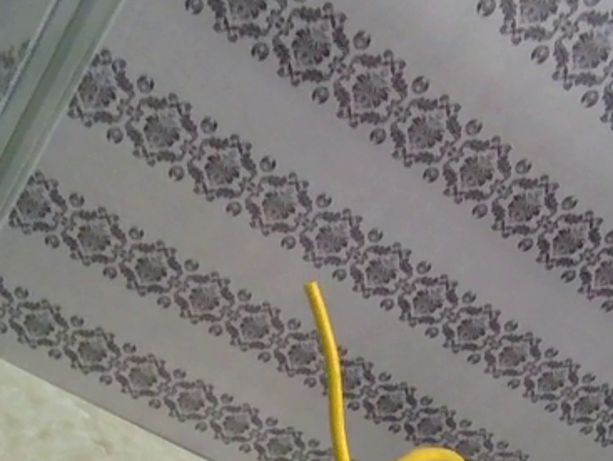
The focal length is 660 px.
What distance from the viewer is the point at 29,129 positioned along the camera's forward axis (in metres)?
0.56

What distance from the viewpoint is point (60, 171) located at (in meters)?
0.60

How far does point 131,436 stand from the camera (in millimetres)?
746

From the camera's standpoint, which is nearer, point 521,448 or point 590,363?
point 590,363

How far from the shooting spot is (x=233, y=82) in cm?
55.1

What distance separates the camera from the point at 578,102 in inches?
21.19

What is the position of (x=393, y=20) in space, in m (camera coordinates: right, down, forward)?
(0.068, -0.163, 0.517)

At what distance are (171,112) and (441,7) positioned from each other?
0.24 m

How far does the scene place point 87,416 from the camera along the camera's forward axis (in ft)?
2.41

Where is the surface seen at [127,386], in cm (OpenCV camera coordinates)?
(-19.7, 17.3, 73.5)

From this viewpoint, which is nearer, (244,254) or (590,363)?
(244,254)

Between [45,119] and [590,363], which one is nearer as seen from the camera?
[45,119]

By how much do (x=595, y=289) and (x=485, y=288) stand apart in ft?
0.36

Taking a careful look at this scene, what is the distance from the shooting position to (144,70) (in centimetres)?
55.1

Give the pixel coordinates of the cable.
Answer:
(334, 381)

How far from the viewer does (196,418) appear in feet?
2.47

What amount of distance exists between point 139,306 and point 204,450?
8.51 inches

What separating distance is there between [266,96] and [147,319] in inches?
10.78
